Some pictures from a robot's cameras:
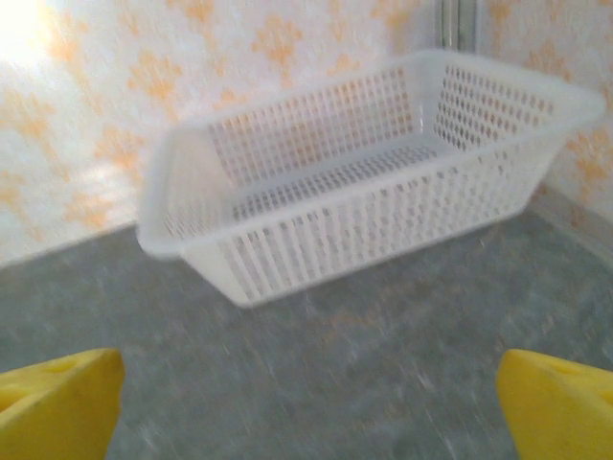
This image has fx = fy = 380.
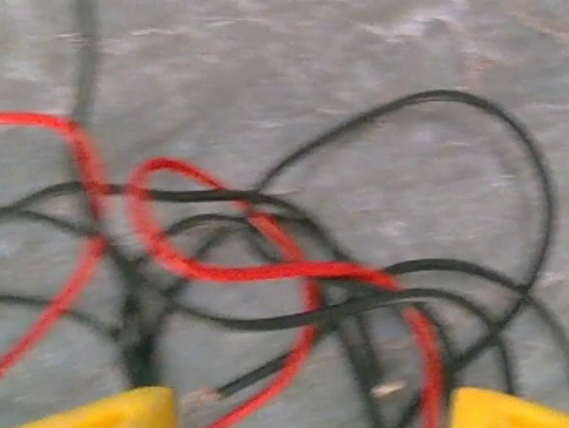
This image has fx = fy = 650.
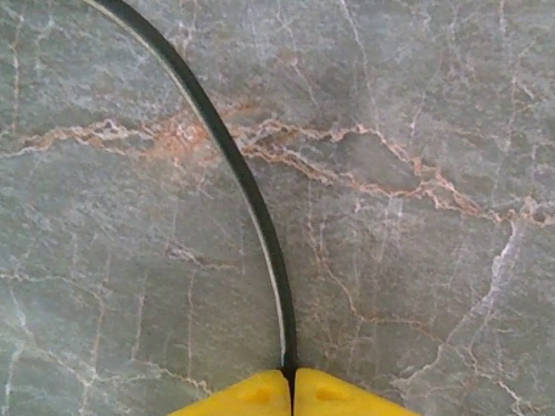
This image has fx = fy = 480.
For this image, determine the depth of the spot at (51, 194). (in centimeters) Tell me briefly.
8.7 centimetres, roughly.
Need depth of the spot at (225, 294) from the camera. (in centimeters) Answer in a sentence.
The spot at (225, 294) sits about 9.0 centimetres away.
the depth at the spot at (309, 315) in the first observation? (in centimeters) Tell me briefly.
Maybe 30.2 centimetres.
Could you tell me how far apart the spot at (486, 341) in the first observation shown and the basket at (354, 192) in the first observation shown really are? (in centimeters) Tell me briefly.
About 13.5 centimetres.
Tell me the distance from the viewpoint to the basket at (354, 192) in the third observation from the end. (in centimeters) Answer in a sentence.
I'd estimate 23.9 centimetres.
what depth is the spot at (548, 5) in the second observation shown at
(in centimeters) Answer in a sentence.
The depth is 19.9 centimetres.
